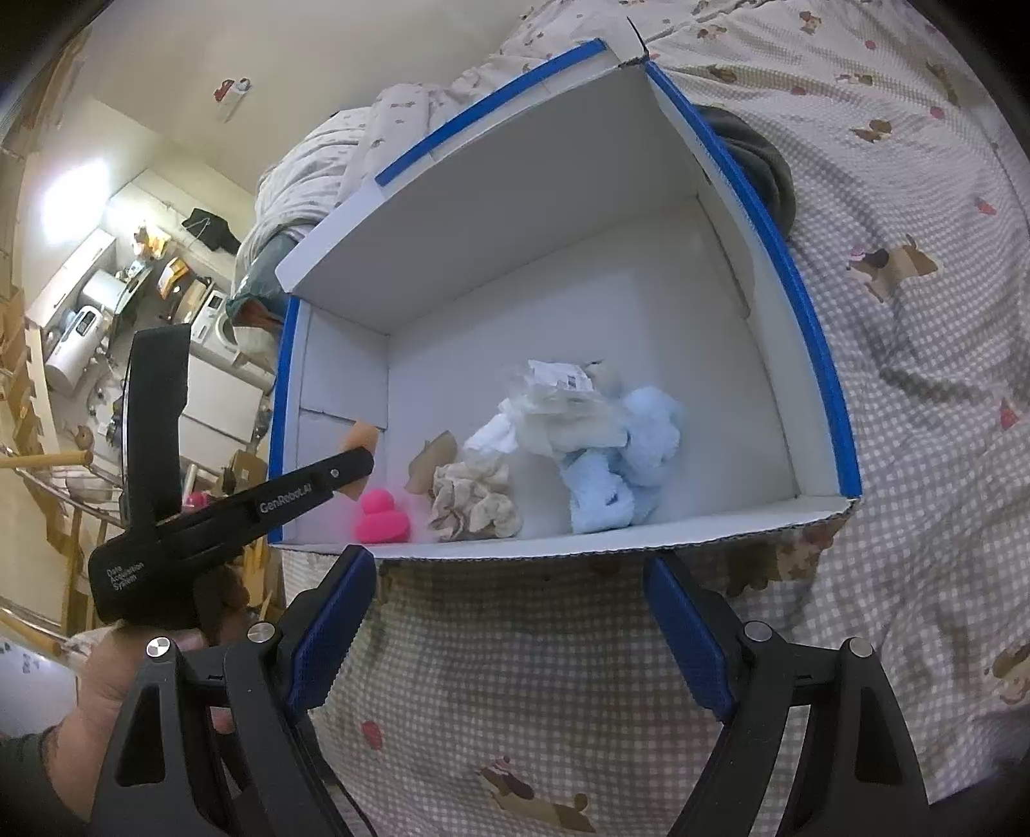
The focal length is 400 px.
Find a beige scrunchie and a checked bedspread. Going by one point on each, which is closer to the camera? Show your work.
Beige scrunchie: pixel (474, 503), depth ≈ 26.6 cm
Checked bedspread: pixel (515, 677), depth ≈ 21.2 cm
Compare the depths: 21.2 < 26.6
Closer: checked bedspread
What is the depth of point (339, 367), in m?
0.339
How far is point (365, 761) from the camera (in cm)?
22.8
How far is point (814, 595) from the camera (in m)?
0.132
